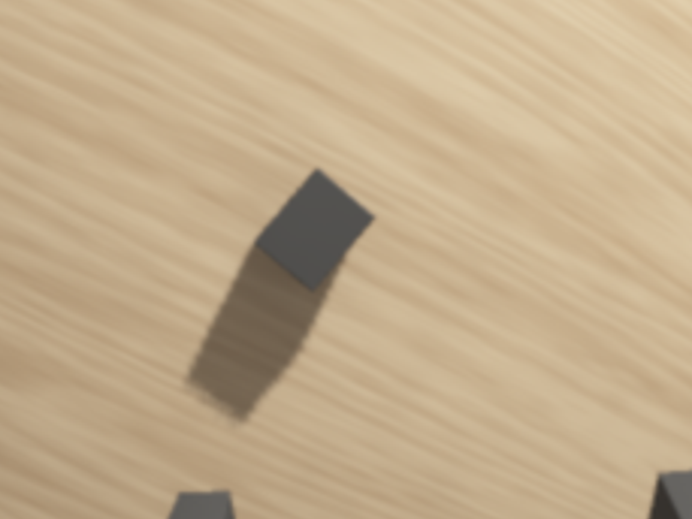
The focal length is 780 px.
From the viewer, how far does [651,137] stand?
42.7 centimetres

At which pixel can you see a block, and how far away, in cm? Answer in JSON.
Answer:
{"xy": [315, 230], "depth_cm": 37.0}

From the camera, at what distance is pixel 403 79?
0.409 m

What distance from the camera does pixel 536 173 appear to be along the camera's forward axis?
42.0cm

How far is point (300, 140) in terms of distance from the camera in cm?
40.5
